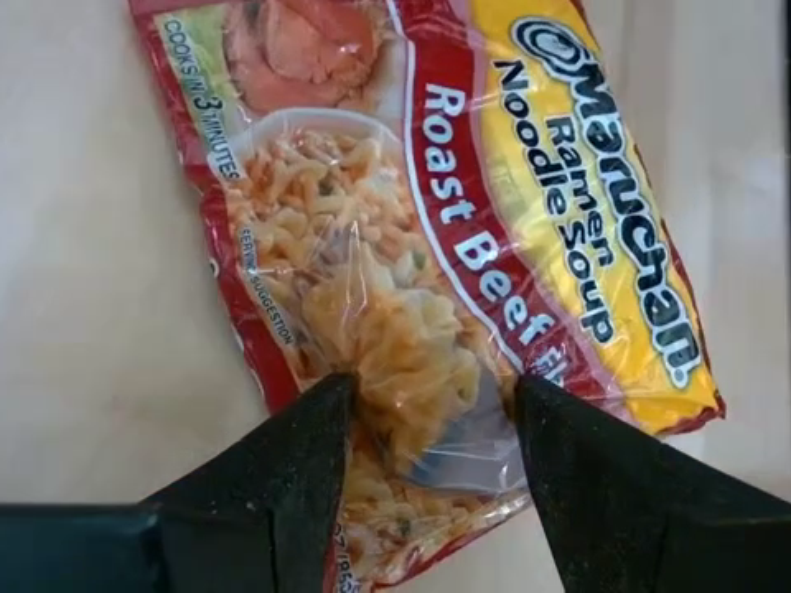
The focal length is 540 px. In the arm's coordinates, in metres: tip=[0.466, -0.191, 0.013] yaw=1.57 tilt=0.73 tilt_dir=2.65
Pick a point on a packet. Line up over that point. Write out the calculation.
Packet: pixel (444, 252)
Spot straight below the gripper: (429, 395)
Gap right in the image ≈ -0.001 m
Gap up in the image ≈ 0.028 m
Image right, in the arm's axes = (cos(yaw), sin(yaw)) = (cos(1.57), sin(1.57)) = (0.001, 1.000)
Image up, in the arm's axes = (-sin(yaw), cos(yaw)) = (-1.000, 0.001)
Move = gap right × image right + gap up × image up = -0.001 × (0.001, 1.000) + 0.028 × (-1.000, 0.001) = (-0.028, -0.001) m
New position = tip + move = (0.466, -0.191) + (-0.028, -0.001) = (0.438, -0.192) m
Length of the move = √((-0.028)² + (-0.001)²) = 0.028 m
Already lined up (within 0.02 m)? 0.028 ≥ 0.02, so no
